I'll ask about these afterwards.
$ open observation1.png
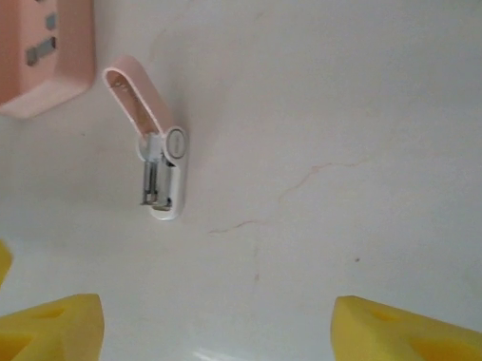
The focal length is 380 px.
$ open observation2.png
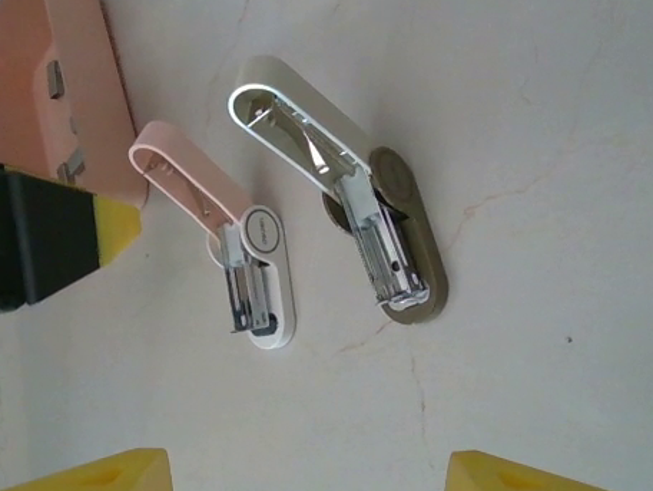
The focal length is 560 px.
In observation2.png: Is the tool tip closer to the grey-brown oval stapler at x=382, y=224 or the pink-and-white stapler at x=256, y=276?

the grey-brown oval stapler

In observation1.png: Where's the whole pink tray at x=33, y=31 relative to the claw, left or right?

left

